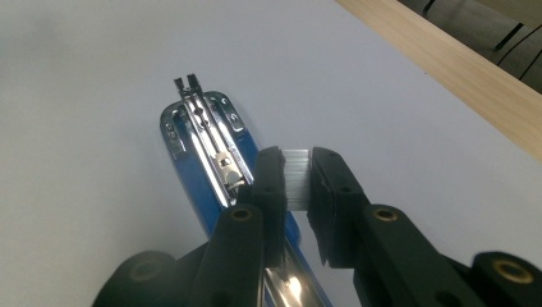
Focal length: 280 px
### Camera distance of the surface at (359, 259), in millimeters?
70 mm.

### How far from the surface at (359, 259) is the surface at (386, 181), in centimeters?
13.7 cm.

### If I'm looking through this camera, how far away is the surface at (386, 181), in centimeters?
19.3 cm.

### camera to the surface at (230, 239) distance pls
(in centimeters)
6.1 cm.

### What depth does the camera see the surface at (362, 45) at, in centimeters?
27.4 cm.

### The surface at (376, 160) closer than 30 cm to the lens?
Yes.

